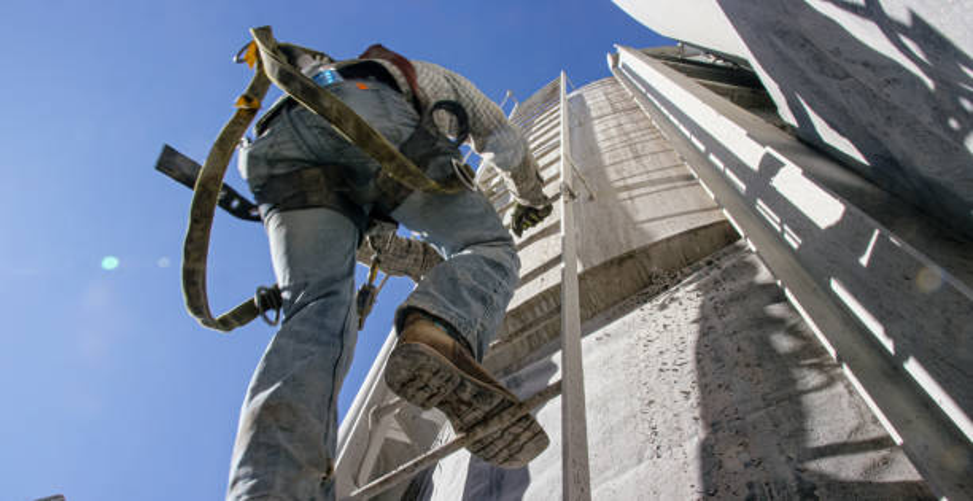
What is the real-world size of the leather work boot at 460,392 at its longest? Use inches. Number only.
11.0
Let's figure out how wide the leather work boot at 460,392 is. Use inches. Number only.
3.7
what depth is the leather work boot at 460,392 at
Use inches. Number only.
40.4
